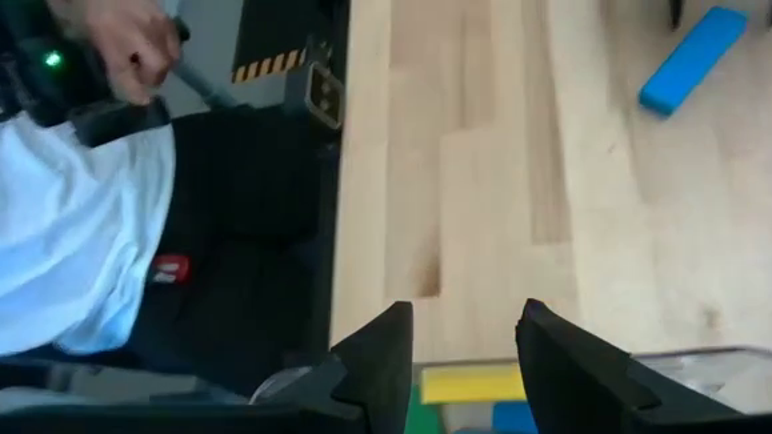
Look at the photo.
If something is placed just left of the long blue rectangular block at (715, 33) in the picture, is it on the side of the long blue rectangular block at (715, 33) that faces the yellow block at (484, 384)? yes
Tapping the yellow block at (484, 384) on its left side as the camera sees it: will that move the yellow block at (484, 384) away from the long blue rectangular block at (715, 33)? no
